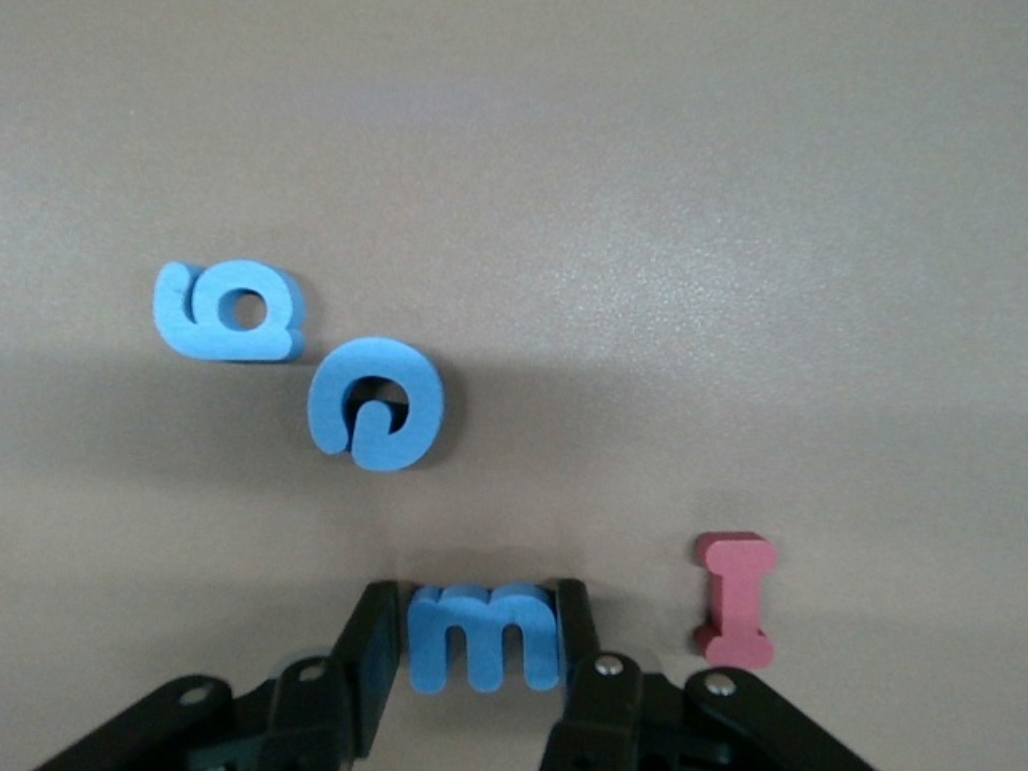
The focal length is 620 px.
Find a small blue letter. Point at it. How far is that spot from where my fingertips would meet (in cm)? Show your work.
Where the fingertips would meet: pixel (476, 614), depth ~ 16.4 cm
Small blue letter: pixel (195, 297), depth ~ 14.4 cm
Forward = object depth - fingertip depth = 14.4 - 16.4 = -2.0 cm
Right of the fingertips ~ -6.4 cm
Down from the fingertips ~ -8.1 cm
Total distance = sqrt(forward**2 + right**2 + down**2) = sqrt((-2.0)**2 + (-6.4)**2 + (-8.1)**2) = 10.5 cm
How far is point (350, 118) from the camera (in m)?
0.149
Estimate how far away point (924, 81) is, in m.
0.148
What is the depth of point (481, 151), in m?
0.150
